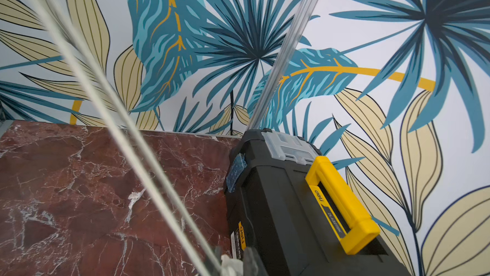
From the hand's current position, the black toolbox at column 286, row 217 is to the right.
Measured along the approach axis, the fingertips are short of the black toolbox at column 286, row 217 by 12.5 cm.
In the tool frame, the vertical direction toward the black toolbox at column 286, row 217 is down.
